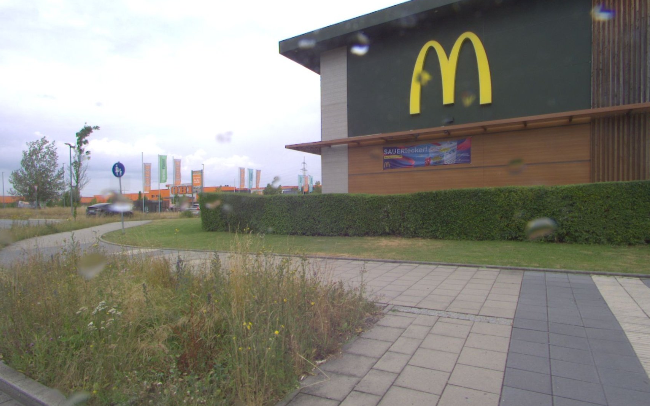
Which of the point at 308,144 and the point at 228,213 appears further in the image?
the point at 308,144

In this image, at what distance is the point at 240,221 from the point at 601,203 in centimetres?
1168

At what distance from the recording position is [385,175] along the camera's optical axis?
59.0ft

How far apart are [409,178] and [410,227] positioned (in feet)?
21.6

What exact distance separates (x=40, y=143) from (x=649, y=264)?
220ft

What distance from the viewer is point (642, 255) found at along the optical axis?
7502 mm

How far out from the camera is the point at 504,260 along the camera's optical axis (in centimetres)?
726

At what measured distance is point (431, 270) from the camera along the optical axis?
6730mm

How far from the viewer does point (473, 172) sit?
1597 cm

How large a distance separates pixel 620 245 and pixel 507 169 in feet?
23.2

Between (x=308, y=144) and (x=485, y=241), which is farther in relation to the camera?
(x=308, y=144)

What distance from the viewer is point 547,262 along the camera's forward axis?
6.98m

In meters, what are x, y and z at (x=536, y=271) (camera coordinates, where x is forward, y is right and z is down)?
(6.27, 3.50, 1.09)

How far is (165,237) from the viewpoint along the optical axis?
532 inches

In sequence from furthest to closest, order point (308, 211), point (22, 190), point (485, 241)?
point (22, 190), point (308, 211), point (485, 241)

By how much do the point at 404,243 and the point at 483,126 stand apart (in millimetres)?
7440

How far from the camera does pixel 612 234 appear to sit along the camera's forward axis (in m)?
8.71

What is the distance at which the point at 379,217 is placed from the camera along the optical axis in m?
11.7

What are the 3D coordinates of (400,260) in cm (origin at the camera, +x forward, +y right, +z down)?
(759, 153, 113)

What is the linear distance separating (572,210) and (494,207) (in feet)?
5.57

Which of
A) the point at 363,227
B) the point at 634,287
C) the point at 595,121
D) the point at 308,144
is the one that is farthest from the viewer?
the point at 308,144

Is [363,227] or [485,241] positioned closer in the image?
[485,241]

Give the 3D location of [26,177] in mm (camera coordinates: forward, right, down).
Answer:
(54866, -44782, -3708)
